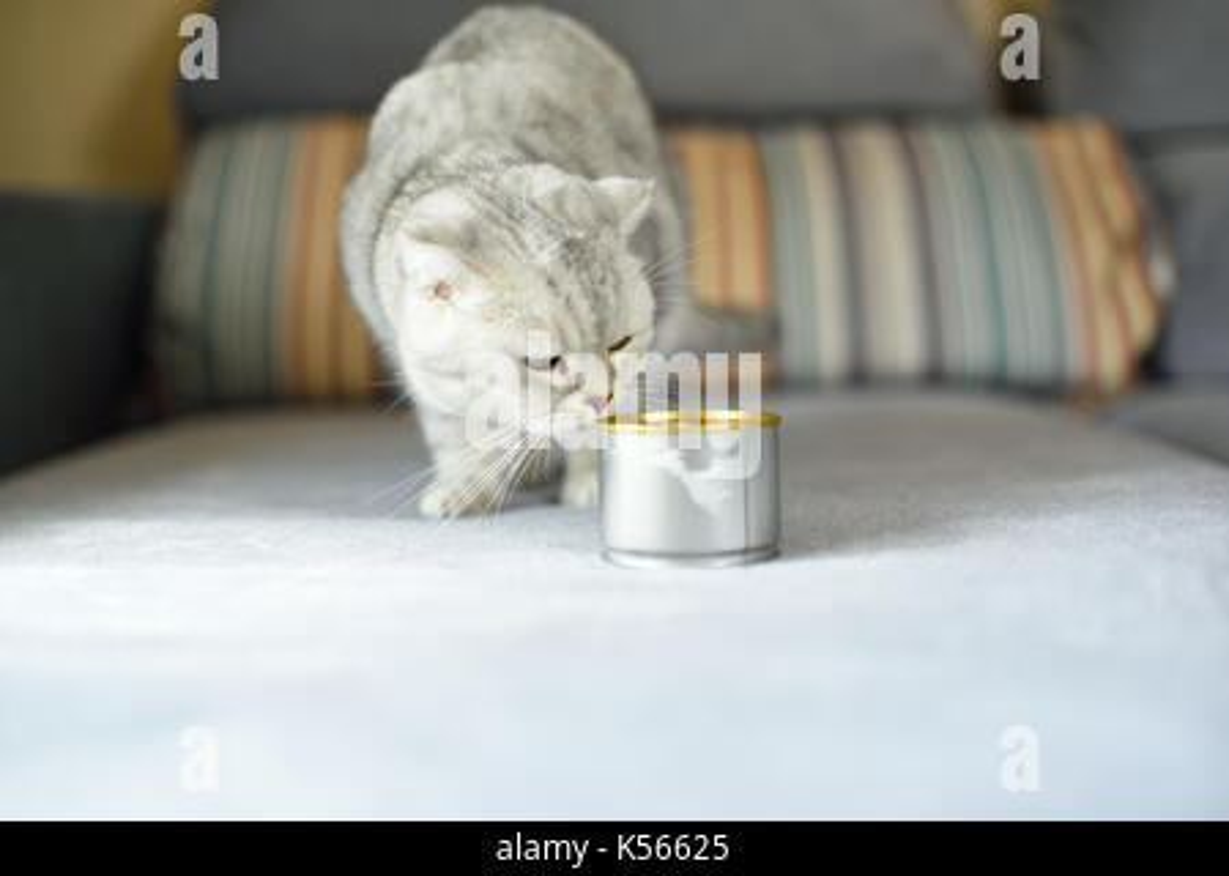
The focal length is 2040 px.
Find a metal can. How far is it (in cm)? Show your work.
Pixel: (691, 488)
Edges: (603, 494), (778, 480)
Size in the image = sqrt((778 - 603)**2 + (494 - 480)**2) = 176 px
Physical size ~ 8.0 cm
Depth = focal length * physical size / size in the image = 2040 * 8.0 / 176 = 92.7 cm
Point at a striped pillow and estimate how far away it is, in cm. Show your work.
Pixel: (765, 242)
Edges: (165, 266), (1142, 250)
Size in the image = sqrt((1142 - 165)**2 + (266 - 250)**2) = 977 px
Physical size ~ 70.3 cm
Depth = focal length * physical size / size in the image = 2040 * 70.3 / 977 = 146.8 cm
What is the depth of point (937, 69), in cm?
159.8
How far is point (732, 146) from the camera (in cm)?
150.8
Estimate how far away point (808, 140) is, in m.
1.52
